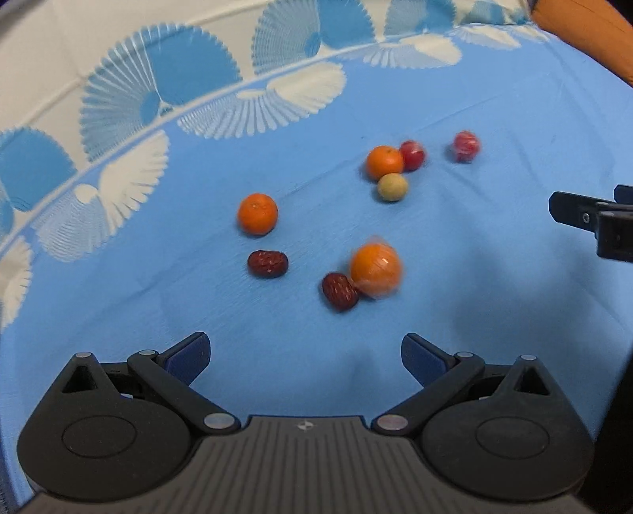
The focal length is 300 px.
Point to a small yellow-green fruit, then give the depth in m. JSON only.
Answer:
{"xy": [392, 187], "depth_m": 0.247}

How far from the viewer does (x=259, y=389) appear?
19.4 cm

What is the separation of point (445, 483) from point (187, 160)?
0.40 meters

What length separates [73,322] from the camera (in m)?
0.25

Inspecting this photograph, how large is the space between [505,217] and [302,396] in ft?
0.76

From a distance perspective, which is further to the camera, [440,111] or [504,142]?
[440,111]

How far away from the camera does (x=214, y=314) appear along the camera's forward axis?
0.23 m

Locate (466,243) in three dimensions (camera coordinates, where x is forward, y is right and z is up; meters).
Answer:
(0.219, 0.132, 0.017)

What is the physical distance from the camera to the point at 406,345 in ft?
0.43

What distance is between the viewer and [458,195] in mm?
245

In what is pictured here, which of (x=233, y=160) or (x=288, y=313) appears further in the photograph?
(x=233, y=160)

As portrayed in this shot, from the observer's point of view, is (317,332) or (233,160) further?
(233,160)

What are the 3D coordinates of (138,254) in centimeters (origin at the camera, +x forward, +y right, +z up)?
(28.1, -18.3, 1.0)

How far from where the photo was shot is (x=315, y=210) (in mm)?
265

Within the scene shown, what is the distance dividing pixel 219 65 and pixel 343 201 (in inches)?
12.88

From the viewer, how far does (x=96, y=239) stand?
0.31 metres

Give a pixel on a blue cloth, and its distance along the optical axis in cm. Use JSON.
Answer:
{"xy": [495, 119], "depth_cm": 29.5}

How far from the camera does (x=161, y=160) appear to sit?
35.2cm

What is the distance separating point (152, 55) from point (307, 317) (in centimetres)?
42.9
